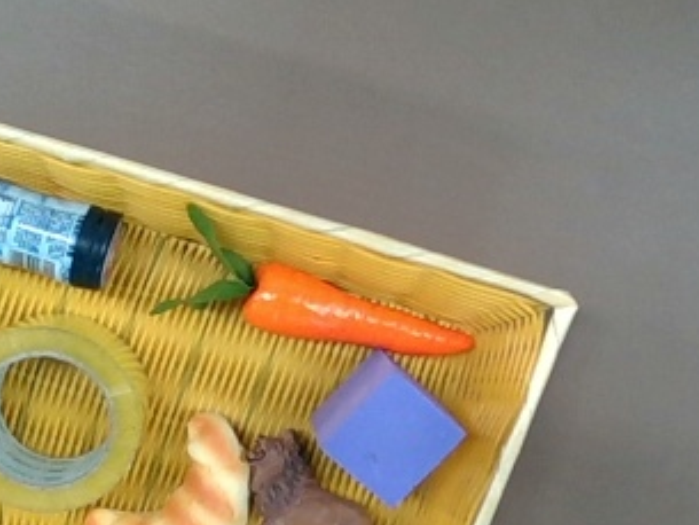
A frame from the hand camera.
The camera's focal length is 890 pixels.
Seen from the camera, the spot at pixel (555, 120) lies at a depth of 22.0 inches.
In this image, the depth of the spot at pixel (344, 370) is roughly 21.8 inches.
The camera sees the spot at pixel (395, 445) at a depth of 19.7 inches.
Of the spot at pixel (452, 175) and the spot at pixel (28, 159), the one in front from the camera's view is the spot at pixel (28, 159).
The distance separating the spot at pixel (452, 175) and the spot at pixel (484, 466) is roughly 7.0 inches.
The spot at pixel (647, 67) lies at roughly 22.1 inches from the camera.
